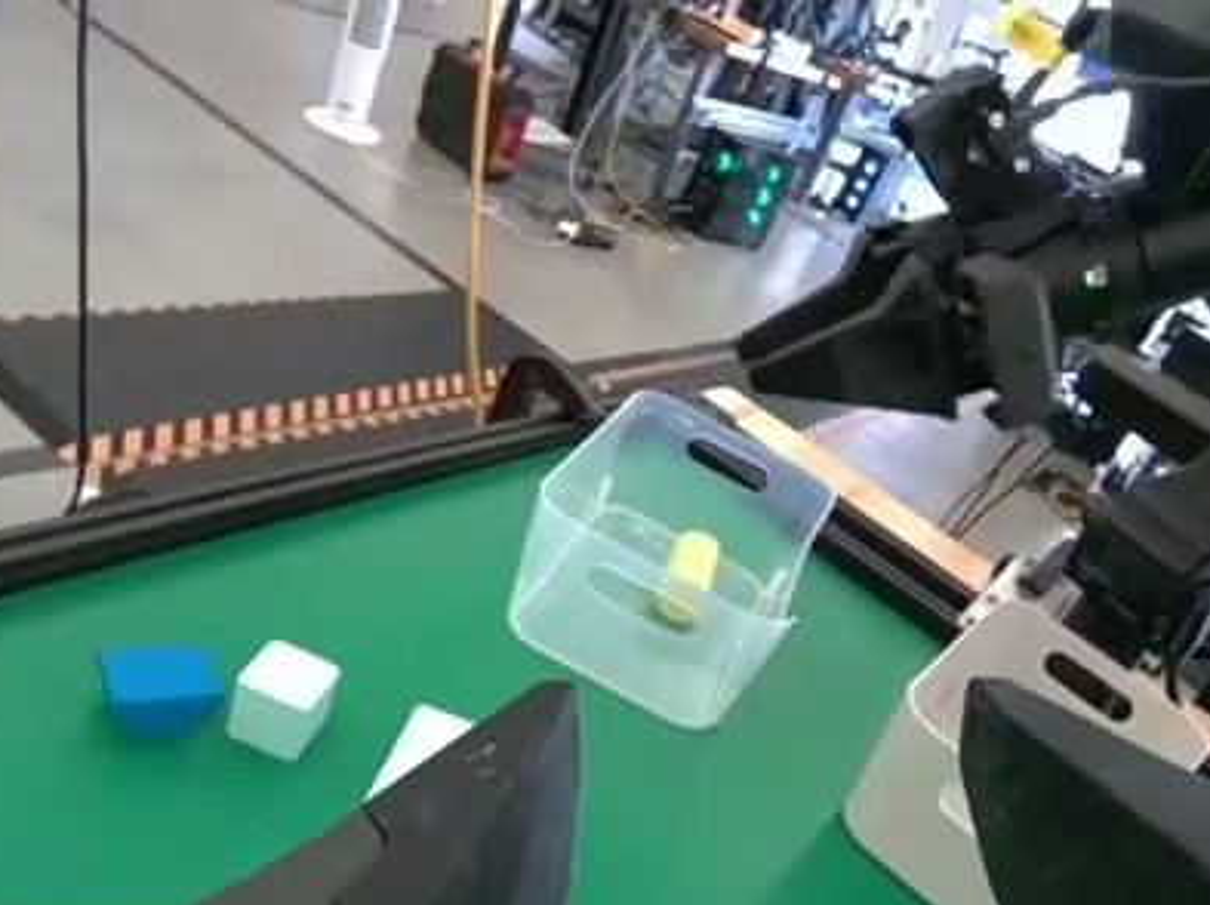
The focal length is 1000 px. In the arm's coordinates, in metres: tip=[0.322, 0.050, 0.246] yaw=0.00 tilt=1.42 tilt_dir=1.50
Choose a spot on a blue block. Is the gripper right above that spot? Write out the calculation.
Blue block: pixel (158, 678)
Going straight down, the gripper lands: below the picture
Gap right in the picture ≈ -0.126 m
Gap up in the picture ≈ 0.222 m
Picture right, in the arm's axes = (cos(yaw), sin(yaw)) = (cos(0.00), sin(0.00)) = (1.000, 0.000)
Picture up, in the arm's axes = (-sin(yaw), cos(yaw)) = (0.000, 1.000)
Move = gap right * picture right + gap up * picture up = -0.126 * (1.000, 0.000) + 0.222 * (0.000, 1.000) = (-0.126, 0.222) m
Goal = tip + move = (0.322, 0.050) + (-0.126, 0.222) = (0.196, 0.272) m
Length of the move = sqrt((-0.126)^2 + 0.222^2) = 0.255 m
Lined up (within 0.02 m)? 0.255 >= 0.02, so no
